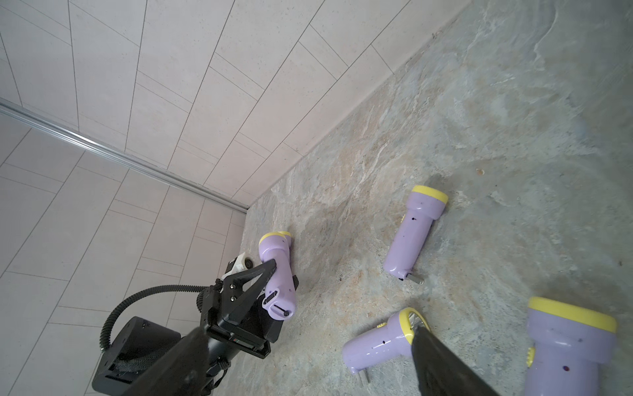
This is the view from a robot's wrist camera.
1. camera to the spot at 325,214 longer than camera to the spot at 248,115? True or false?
False
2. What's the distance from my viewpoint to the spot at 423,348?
Around 84 millimeters
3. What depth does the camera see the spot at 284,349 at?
Around 479 millimeters
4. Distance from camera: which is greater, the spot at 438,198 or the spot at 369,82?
The spot at 369,82
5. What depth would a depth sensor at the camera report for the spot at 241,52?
Around 489 millimeters
